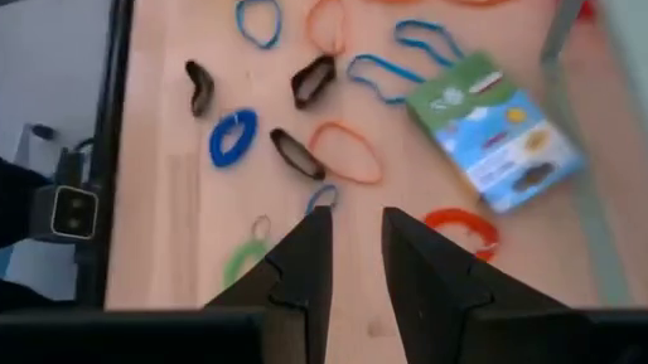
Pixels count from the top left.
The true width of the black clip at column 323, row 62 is 2.8 centimetres.
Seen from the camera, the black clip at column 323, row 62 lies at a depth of 37.7 centimetres.
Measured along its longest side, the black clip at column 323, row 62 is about 5.2 centimetres.
